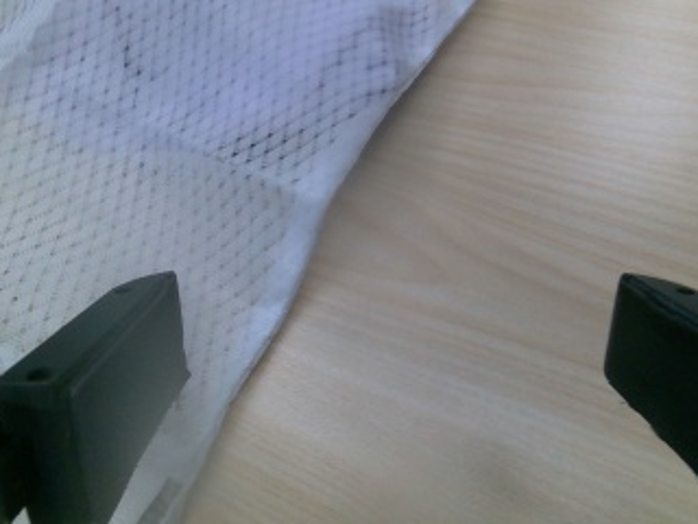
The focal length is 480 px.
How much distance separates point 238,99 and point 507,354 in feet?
0.461

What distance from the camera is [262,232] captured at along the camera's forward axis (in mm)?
171

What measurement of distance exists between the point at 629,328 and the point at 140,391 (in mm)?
86

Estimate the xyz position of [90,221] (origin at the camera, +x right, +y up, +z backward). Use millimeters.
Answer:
(-101, 16, -185)

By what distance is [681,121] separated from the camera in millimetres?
199

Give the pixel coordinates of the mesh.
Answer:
[107,173]

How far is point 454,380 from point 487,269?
0.044m

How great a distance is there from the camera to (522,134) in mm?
205

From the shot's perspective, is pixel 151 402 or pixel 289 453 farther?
pixel 289 453

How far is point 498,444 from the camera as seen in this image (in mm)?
144

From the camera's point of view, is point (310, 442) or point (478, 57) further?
point (478, 57)

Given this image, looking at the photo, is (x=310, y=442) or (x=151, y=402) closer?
(x=151, y=402)

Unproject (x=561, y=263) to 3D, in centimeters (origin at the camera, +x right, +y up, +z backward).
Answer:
(7.8, 0.0, -17.3)

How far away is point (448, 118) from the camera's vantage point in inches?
8.43

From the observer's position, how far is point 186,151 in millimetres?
188

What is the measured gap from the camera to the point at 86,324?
0.073 m

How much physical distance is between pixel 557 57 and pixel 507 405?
16.8 centimetres

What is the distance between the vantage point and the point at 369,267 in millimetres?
180
